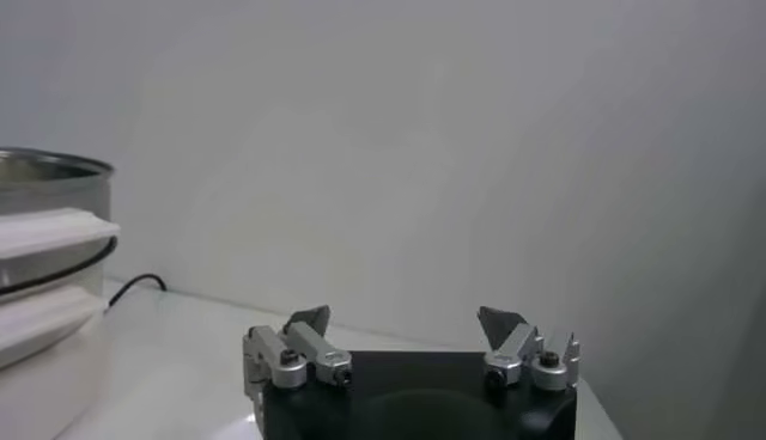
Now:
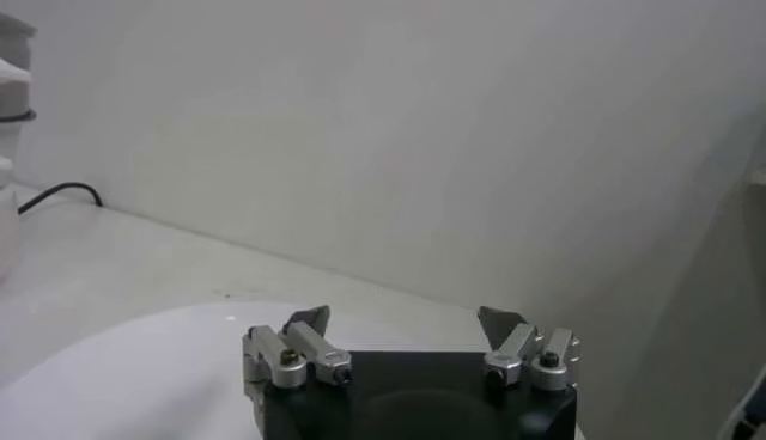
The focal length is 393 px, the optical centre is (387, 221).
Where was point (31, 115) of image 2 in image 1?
[114, 244]
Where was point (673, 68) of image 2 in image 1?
[715, 105]
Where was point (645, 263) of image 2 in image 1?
[712, 303]
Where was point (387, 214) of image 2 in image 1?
[436, 276]
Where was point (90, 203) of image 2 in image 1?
[156, 289]
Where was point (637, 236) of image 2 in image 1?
[699, 275]
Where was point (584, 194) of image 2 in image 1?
[636, 238]
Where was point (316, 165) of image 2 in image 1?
[363, 235]
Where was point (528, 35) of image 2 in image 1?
[558, 90]
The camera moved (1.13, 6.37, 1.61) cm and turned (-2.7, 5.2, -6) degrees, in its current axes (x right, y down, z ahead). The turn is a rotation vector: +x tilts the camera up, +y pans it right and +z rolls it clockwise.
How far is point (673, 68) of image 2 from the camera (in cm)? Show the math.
In image 1: (715, 105)
Lens distortion: small
Corrected for the turn = (715, 105) rotated by (2.7, -5.2, 6) degrees = (673, 125)
Disparity in y = 125 − 68 = 57 px
Pixels from centre = 125 − 221 = -96 px
Depth = (focal length × move down − pixels from centre × move ahead) ÷ disparity = (393 × 6.37 − (-96) × 1.61) ÷ 57 = (2503.41 − (-154.56)) ÷ 57 = 2657.97 ÷ 57 = 46.6 cm
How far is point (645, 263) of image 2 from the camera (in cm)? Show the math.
In image 1: (712, 303)
Lens distortion: small
Corrected for the turn = (712, 303) rotated by (2.7, -5.2, 6) degrees = (645, 308)
Disparity in y = 308 − 263 = 45 px
Pixels from centre = 308 − 221 = 87 px
Depth = (focal length × move down − pixels from centre × move ahead) ÷ disparity = (393 × 6.37 − 87 × 1.61) ÷ 45 = (2503.41 − 140.07) ÷ 45 = 2363.34 ÷ 45 = 52.5 cm
